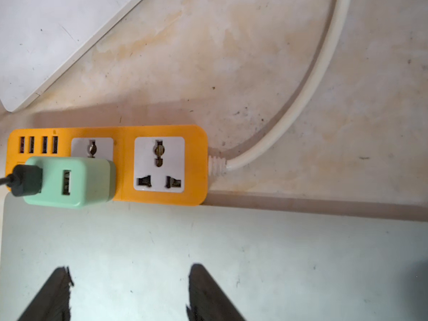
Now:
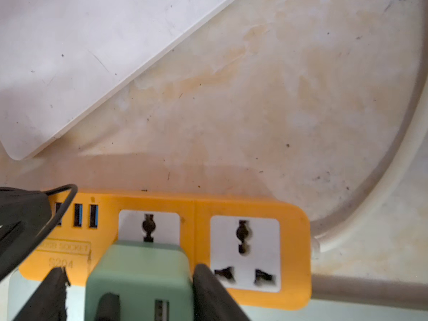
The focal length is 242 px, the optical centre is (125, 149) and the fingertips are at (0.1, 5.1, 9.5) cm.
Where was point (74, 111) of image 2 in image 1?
[49, 71]
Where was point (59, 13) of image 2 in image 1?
out of view
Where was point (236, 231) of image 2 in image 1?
[154, 148]
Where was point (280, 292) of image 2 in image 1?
[183, 192]
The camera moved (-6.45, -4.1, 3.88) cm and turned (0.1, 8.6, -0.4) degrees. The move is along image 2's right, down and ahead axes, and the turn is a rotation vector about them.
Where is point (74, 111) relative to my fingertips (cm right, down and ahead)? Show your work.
Match in image 1: (49, 71)
Lens distortion: small
With the camera's turn undone = (49, 71) rotated by (-0.1, -8.6, 0.4) degrees = (7, 66)
Shift in x = 7 - 74 = -67 px
Pixels from centre = 7 - 125 = -118 px
Depth = (focal length * move right - pixels from centre * move ahead) / shift = (242 * (-6.45) - (-118) * 3.88) / (-67) = (-1560.9 - (-457.84)) / (-67) = -1103.06 / (-67) = 16.5 cm
Right of the camera ~ -3.4 cm
Down from the camera ~ -2.4 cm
Offset = (right, down, depth) - fingertips = (-3.4, -2.4, 16.5) - (0.1, 5.1, 9.5) = (-3.5, -7.5, 7.0) cm
Between the fingers? no
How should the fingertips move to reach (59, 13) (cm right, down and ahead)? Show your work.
Match in image 1: out of view, so can't triangulate
Estimated depth ~ 17.5 cm
Right of the camera ~ -4.8 cm
Down from the camera ~ -9.2 cm
Offset = (right, down, depth) - fingertips = (-4.8, -9.2, 17.5) - (0.1, 5.1, 9.5) = (-4.9, -14.3, 8.0) cm
Between the fingers? no
